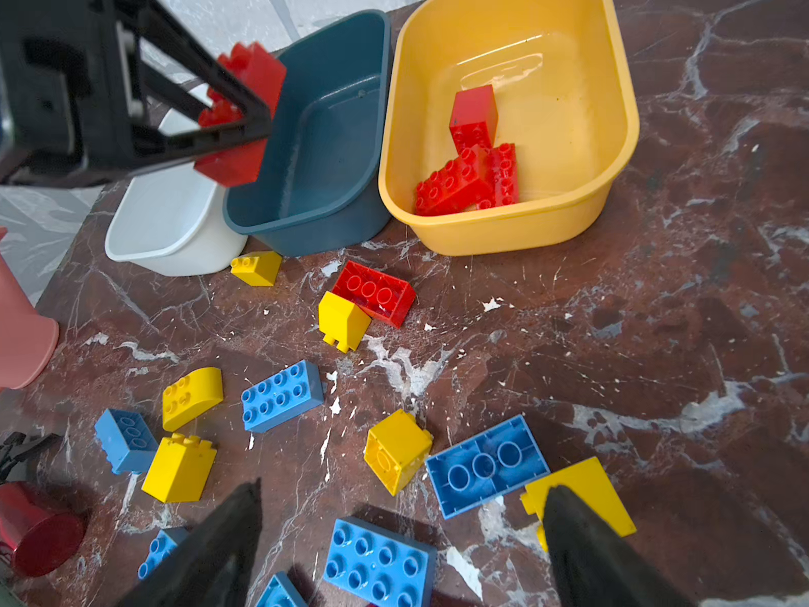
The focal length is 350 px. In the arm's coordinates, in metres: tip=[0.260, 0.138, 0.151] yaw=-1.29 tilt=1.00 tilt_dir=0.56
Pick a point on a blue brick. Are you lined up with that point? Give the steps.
Blue brick: at (493, 463)
Spot straight below the gripper: (480, 494)
Offset right in the image ≈ 0.010 m
Offset up in the image ≈ 0.015 m
Image right, in the arm's axes = (cos(yaw), sin(yaw)) = (cos(-1.29), sin(-1.29)) = (0.277, -0.961)
Image up, in the arm's axes = (-sin(yaw), cos(yaw)) = (0.961, 0.277)
Move = offset right × image right + offset up × image up = 0.010 × (0.277, -0.961) + 0.015 × (0.961, 0.277) = (0.017, -0.005) m
Target = tip + move = (0.260, 0.138) + (0.017, -0.005) = (0.277, 0.133) m
Distance to move = √(0.017² + (-0.005)²) = 0.018 m
Lined up (within 0.02 m)? 0.018 < 0.02, so yes
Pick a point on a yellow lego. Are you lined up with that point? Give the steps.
Yellow lego: at (398, 442)
Spot straight below the gripper: (480, 494)
Offset right in the image ≈ -0.047 m
Offset up in the image ≈ 0.028 m
Image right, in the arm's axes = (cos(yaw), sin(yaw)) = (cos(-1.29), sin(-1.29)) = (0.277, -0.961)
Image up, in the arm's axes = (-sin(yaw), cos(yaw)) = (0.961, 0.277)
Move = offset right × image right + offset up × image up = -0.047 × (0.277, -0.961) + 0.028 × (0.961, 0.277) = (0.014, 0.053) m
Target = tip + move = (0.260, 0.138) + (0.014, 0.053) = (0.274, 0.191) m
Distance to move = √(0.014² + 0.053²) = 0.055 m
Lined up (within 0.02 m)? 0.055 ≥ 0.02, so no
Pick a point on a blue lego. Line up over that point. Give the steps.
Blue lego: at (285, 395)
Spot straight below the gripper: (480, 494)
Offset right in the image ≈ -0.141 m
Offset up in the image ≈ 0.066 m
Image right, in the arm's axes = (cos(yaw), sin(yaw)) = (cos(-1.29), sin(-1.29)) = (0.277, -0.961)
Image up, in the arm's axes = (-sin(yaw), cos(yaw)) = (0.961, 0.277)
Move = offset right × image right + offset up × image up = -0.141 × (0.277, -0.961) + 0.066 × (0.961, 0.277) = (0.024, 0.154) m
Target = tip + move = (0.260, 0.138) + (0.024, 0.154) = (0.284, 0.292) m
Distance to move = √(0.024² + 0.154²) = 0.156 m
Lined up already (within 0.02 m)? 0.156 ≥ 0.02, so no
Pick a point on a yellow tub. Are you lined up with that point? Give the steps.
Yellow tub: at (540, 46)
Spot straight below the gripper: (480, 494)
Offset right in the image ≈ 0.099 m
Offset up in the image ≈ 0.351 m
Image right, in the arm's axes = (cos(yaw), sin(yaw)) = (cos(-1.29), sin(-1.29)) = (0.277, -0.961)
Image up, in the arm's axes = (-sin(yaw), cos(yaw)) = (0.961, 0.277)
Move = offset right × image right + offset up × image up = 0.099 × (0.277, -0.961) + 0.351 × (0.961, 0.277) = (0.365, 0.002) m
Target = tip + move = (0.260, 0.138) + (0.365, 0.002) = (0.625, 0.140) m
Distance to move = √(0.365² + 0.002²) = 0.365 m
Lined up (within 0.02 m)? 0.365 ≥ 0.02, so no
